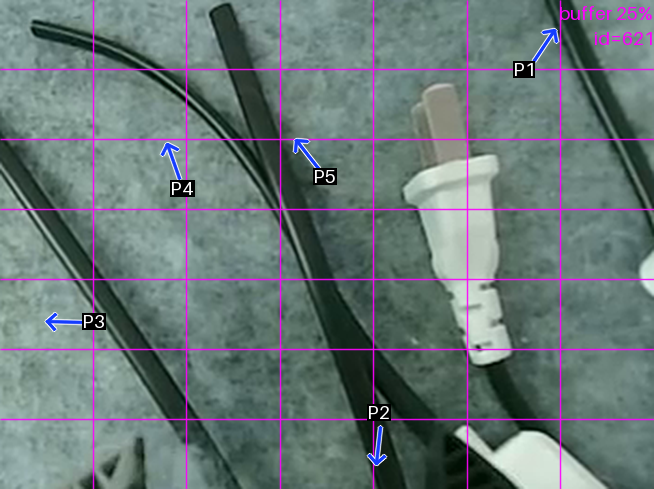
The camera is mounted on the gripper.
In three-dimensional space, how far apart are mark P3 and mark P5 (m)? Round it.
Roughly 0.07 meters.

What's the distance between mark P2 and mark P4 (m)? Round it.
roughly 0.08 meters

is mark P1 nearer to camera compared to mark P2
No.

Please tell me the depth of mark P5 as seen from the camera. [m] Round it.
I'd say 0.19 meters.

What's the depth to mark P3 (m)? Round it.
That's 0.18 meters.

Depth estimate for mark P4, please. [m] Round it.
Looks like 0.19 meters.

